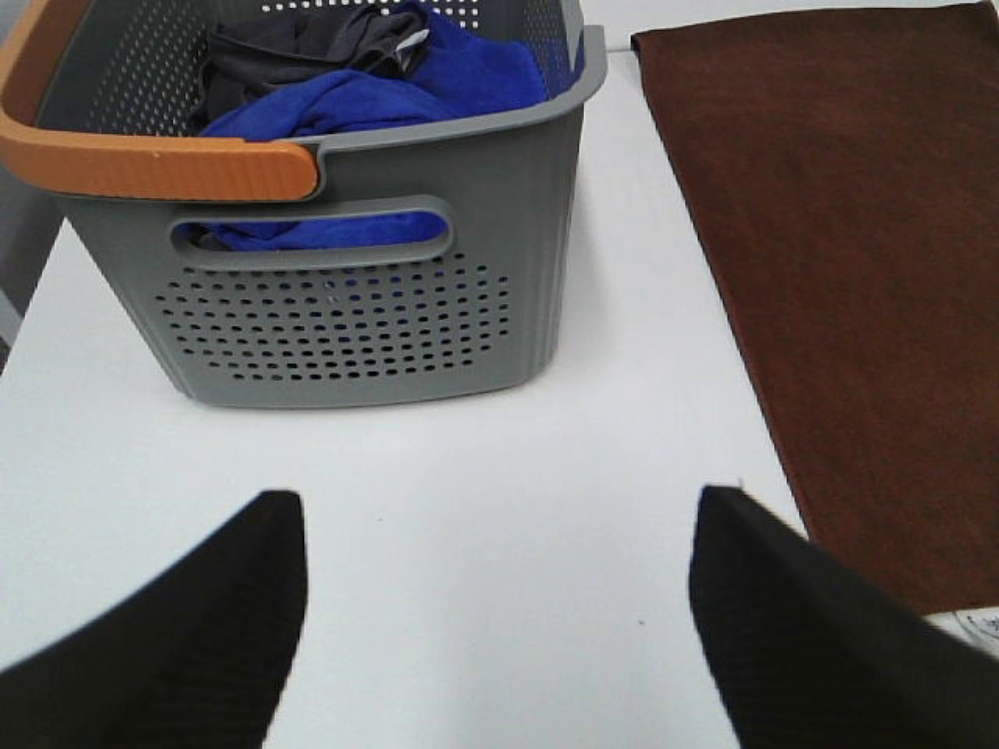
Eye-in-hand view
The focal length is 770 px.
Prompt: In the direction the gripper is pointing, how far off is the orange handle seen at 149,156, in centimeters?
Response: 19.5 centimeters.

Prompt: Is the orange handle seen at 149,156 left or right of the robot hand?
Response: Left.

